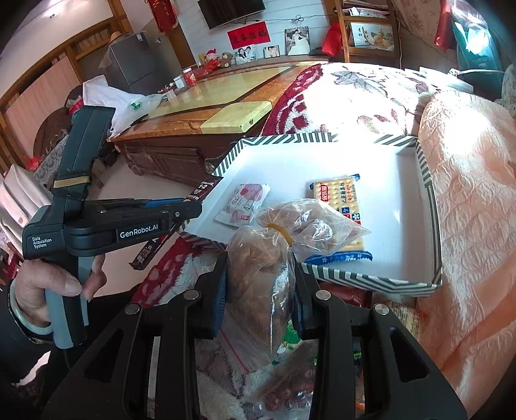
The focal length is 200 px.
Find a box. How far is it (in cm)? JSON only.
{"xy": [395, 190], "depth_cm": 21.2}
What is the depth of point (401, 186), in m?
0.211
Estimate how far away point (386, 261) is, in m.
0.165
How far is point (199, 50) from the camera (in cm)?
177.3
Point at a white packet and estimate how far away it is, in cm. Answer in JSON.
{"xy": [248, 197], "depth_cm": 28.0}
